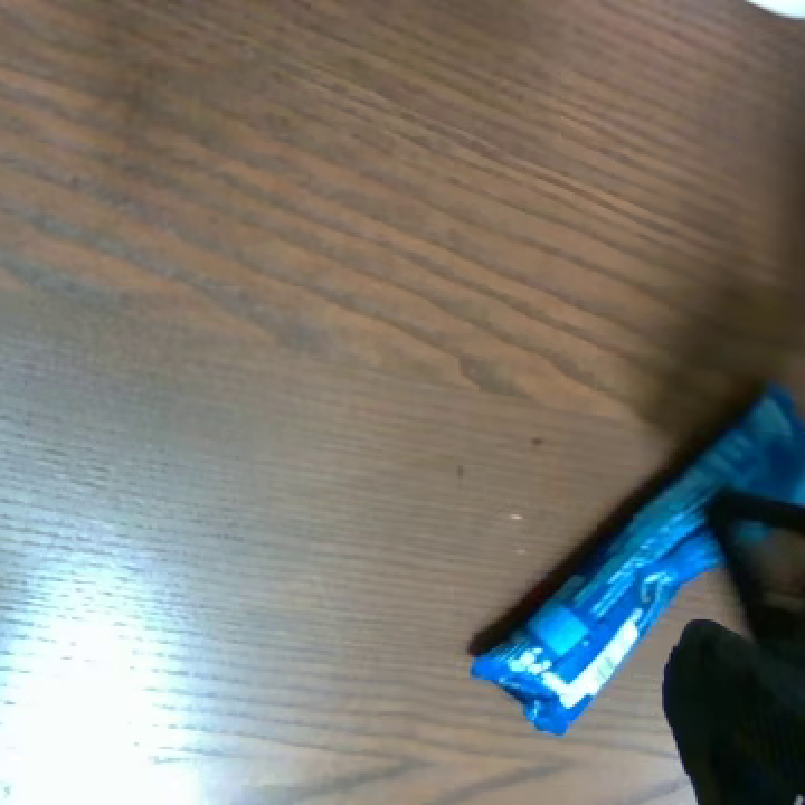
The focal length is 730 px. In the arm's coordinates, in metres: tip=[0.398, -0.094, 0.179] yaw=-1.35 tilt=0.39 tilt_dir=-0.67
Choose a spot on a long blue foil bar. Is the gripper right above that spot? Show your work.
Long blue foil bar: at (551, 667)
Spot straight below the gripper: (159, 392)
Gap right in the image ≈ 0.168 m
Gap up in the image ≈ -0.133 m
Image right, in the arm's axes = (cos(yaw), sin(yaw)) = (cos(-1.35), sin(-1.35)) = (0.219, -0.976)
Image up, in the arm's axes = (-sin(yaw), cos(yaw)) = (0.976, 0.219)
Move = gap right · image right + gap up · image up = 0.168 · (0.219, -0.976) + (-0.133) · (0.976, 0.219) = (-0.093, -0.193) m
New position = tip + move = (0.398, -0.094) + (-0.093, -0.193) = (0.305, -0.287) m
Length of the move = √((-0.093)² + (-0.193)²) = 0.214 m
Lined up (within 0.02 m)? 0.214 ≥ 0.02, so no
